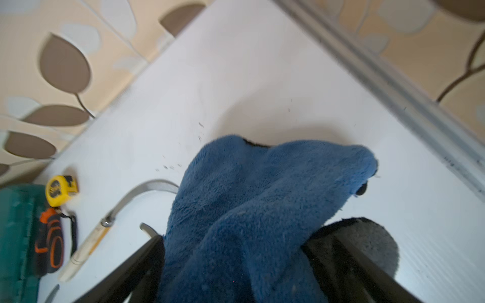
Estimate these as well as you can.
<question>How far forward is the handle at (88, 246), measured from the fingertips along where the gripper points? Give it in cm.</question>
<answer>14.5 cm forward.</answer>
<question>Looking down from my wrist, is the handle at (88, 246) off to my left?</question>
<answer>yes</answer>
